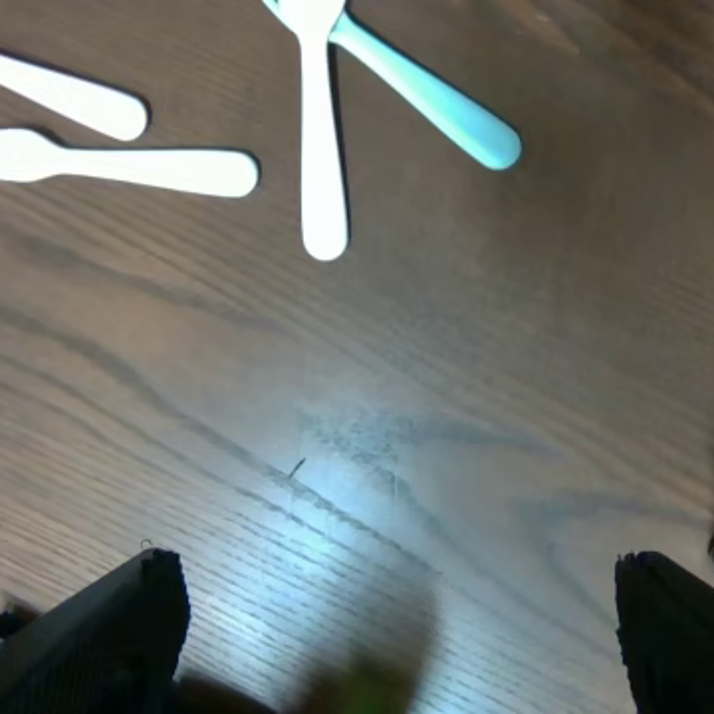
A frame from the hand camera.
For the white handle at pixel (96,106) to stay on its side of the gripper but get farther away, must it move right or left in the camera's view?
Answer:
left
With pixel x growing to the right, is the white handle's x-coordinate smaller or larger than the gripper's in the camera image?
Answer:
smaller
